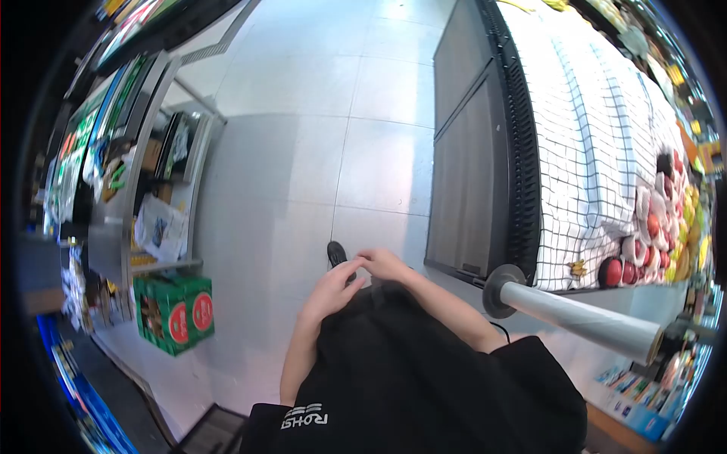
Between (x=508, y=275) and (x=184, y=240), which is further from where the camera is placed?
(x=184, y=240)

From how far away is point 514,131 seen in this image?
56.1 cm

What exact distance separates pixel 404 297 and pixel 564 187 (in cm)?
52.4

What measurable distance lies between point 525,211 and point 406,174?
94.6cm

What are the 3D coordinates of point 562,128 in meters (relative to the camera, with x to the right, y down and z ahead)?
(0.557, -0.304, 0.468)

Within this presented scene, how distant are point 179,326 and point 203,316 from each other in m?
0.260

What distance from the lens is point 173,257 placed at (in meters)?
1.064

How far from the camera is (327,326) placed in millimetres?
386

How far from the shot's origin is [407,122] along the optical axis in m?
1.388

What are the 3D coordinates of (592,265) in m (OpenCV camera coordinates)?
(0.662, 0.103, 0.465)

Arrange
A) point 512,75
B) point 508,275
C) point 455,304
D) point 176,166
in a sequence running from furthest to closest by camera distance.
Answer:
point 176,166 > point 512,75 > point 508,275 > point 455,304

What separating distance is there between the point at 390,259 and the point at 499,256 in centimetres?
33.2

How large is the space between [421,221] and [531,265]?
3.067ft

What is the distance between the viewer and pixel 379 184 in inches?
54.35

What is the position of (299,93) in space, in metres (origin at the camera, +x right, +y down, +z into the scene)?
(-0.531, -0.975, 1.382)

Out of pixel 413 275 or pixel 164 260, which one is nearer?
pixel 413 275

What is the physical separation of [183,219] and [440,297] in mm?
1500

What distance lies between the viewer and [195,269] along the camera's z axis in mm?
1194

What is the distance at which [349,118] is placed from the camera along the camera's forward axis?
1370 mm

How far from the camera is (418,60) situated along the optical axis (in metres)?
1.336

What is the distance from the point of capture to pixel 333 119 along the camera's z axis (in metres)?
1.375

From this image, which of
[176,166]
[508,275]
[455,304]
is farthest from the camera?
[176,166]

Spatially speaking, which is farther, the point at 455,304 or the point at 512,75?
the point at 512,75
